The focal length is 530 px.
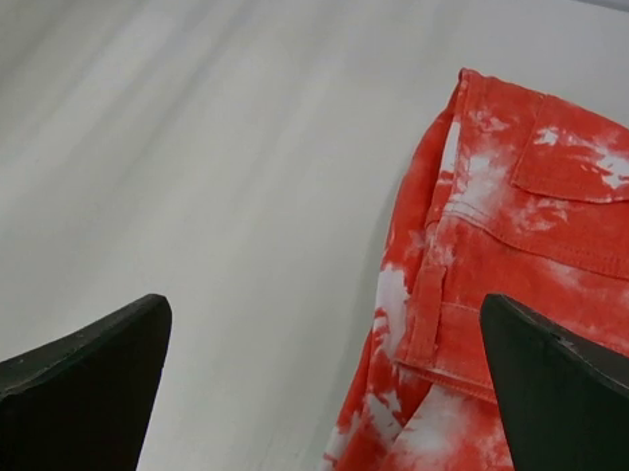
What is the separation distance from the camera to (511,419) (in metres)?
0.124

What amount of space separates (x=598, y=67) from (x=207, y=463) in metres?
0.539

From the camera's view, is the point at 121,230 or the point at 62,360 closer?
the point at 62,360

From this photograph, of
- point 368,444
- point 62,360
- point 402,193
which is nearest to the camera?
point 62,360

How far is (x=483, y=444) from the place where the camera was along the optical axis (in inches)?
11.06

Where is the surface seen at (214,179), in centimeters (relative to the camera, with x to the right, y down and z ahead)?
(-9.8, -5.6, 52.5)

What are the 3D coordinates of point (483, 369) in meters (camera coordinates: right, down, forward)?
(0.093, 0.074, 0.284)

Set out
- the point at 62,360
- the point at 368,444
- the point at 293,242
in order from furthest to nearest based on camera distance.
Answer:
the point at 293,242
the point at 368,444
the point at 62,360

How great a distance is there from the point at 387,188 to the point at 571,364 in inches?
16.24

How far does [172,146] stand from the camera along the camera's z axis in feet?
1.807

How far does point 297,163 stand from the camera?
524 mm

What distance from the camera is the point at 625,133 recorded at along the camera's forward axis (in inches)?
12.59

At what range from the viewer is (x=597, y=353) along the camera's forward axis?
0.320 ft

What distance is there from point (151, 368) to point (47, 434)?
0.158ft

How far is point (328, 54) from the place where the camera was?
591 mm

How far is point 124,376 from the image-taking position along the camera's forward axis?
119mm

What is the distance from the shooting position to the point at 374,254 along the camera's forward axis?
1.534ft

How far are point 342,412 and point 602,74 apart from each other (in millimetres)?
457

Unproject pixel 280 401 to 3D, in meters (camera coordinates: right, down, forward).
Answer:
(-0.027, 0.131, 0.417)

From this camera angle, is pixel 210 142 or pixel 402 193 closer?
pixel 402 193

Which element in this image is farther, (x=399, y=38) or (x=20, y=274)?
(x=399, y=38)

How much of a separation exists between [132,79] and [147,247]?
0.731ft

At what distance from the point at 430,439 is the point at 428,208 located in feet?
0.483
